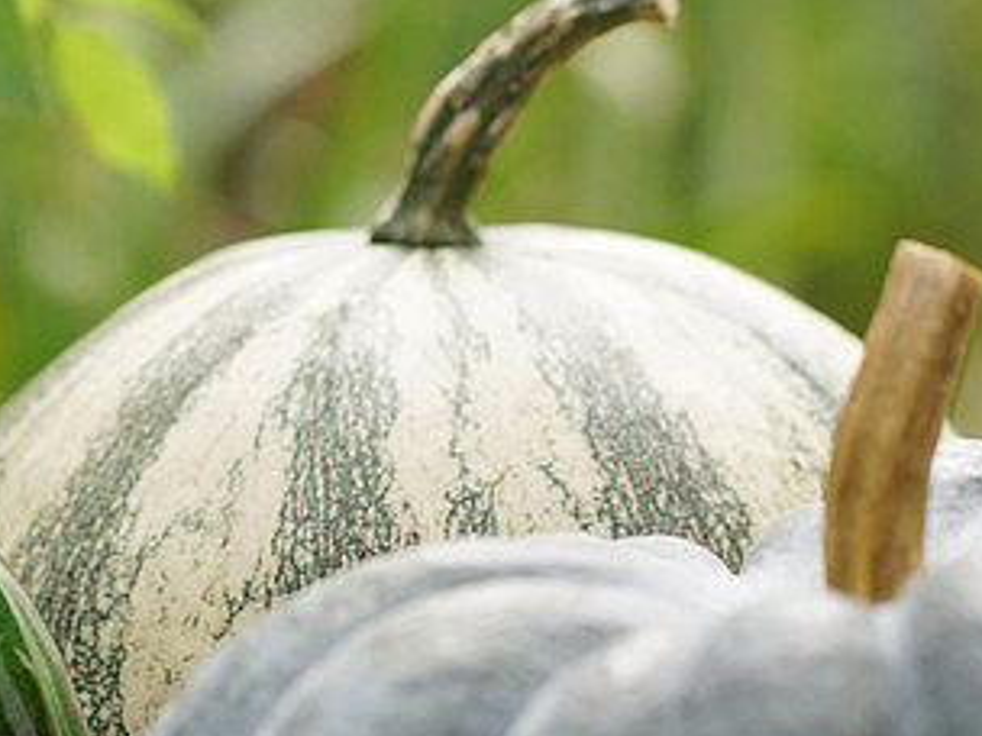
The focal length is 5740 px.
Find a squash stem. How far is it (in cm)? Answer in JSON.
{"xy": [896, 421], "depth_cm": 79.1}
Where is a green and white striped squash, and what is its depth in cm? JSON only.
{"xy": [392, 398], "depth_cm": 96.6}
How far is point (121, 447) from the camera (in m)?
0.990
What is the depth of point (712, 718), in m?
0.750
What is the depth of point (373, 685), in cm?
77.4
